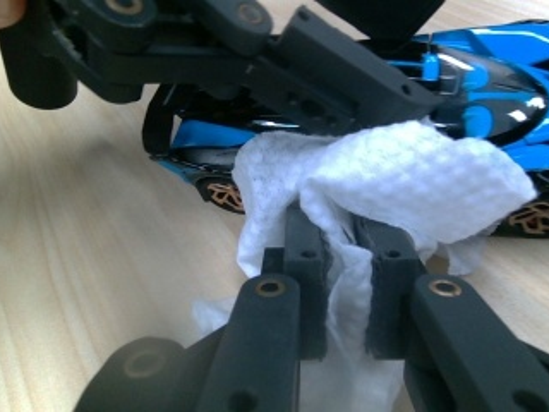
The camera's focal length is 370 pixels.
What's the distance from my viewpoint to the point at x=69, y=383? 11.8 centimeters
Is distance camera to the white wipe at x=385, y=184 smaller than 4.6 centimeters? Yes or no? no
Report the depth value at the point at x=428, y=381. 6.2 centimeters
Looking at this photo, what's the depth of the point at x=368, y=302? 7.3 centimeters
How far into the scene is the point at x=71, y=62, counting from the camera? 7.1 centimeters
